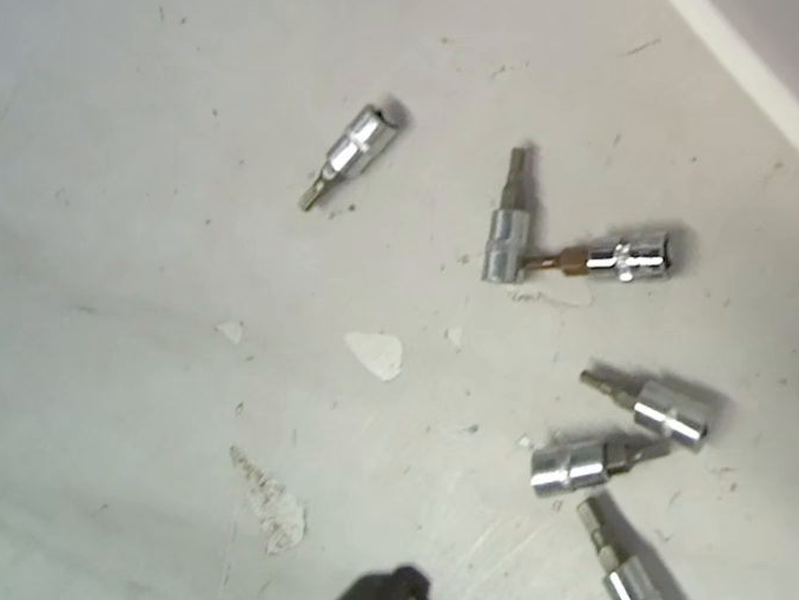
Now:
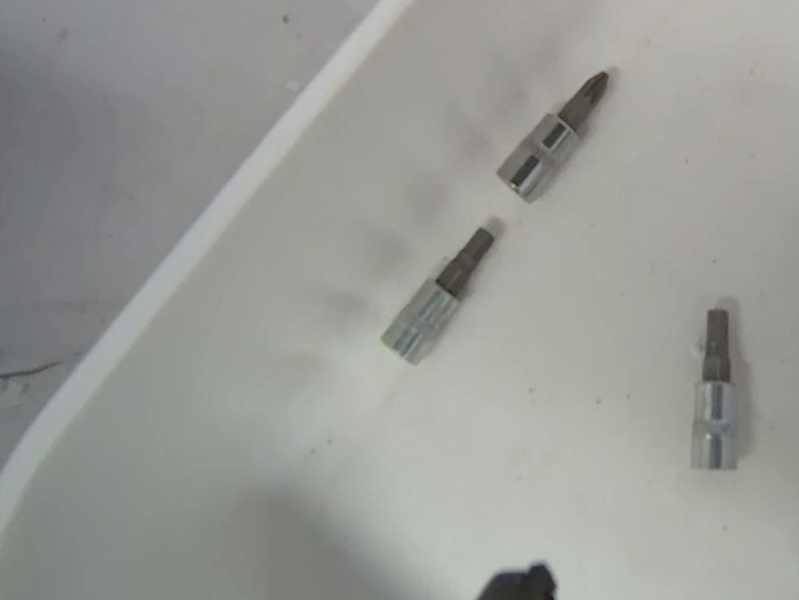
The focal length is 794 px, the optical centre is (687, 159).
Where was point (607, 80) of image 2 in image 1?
out of view
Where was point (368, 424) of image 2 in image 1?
out of view
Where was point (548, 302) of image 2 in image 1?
out of view
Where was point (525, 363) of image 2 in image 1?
out of view
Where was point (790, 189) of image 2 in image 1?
out of view
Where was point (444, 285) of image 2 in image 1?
out of view
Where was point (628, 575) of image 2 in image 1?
out of view
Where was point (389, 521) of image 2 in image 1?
out of view
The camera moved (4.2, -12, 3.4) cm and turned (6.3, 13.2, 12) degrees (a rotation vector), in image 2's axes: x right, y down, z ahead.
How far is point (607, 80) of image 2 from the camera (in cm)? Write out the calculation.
In image 1: out of view, so can't triangulate
Depth ≈ 21.0 cm
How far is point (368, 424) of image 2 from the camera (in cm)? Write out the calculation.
In image 1: out of view, so can't triangulate
Depth ≈ 19.2 cm
